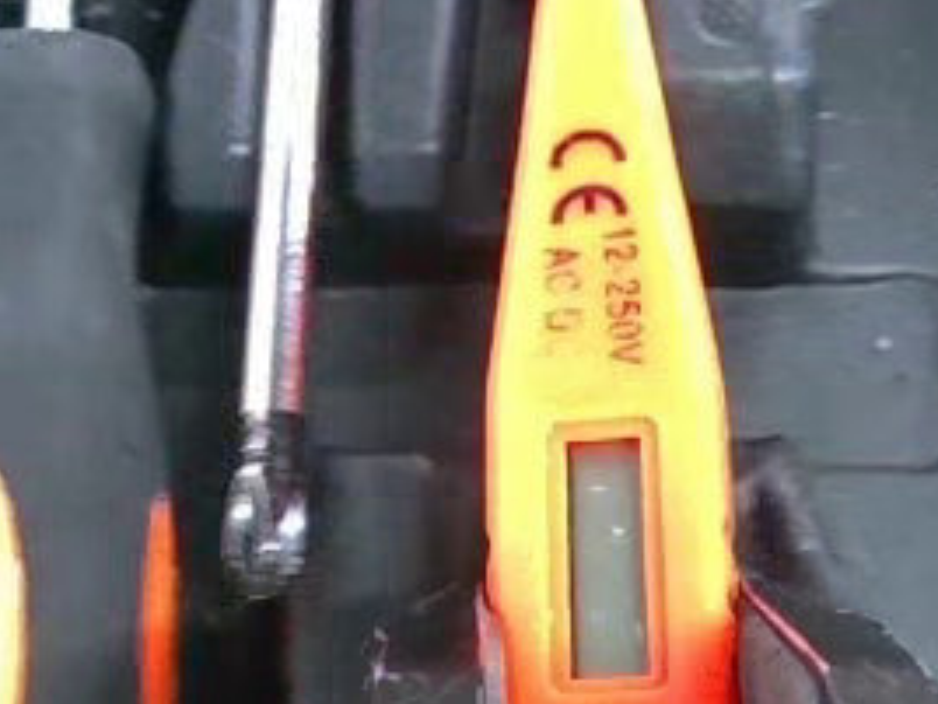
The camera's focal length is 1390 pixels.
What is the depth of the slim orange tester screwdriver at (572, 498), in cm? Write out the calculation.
Actual size ≈ 1.6 cm
Edge pixels: (487, 502), (728, 493)
Apparent size = √((728 - 487)² + (502 - 493)²) = 241 px
Depth = focal length · actual size / apparent size = 1390 · 1.6 / 241 = 9.2 cm
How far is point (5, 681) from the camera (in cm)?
9.9
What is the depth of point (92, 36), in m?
0.113
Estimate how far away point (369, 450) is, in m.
0.116
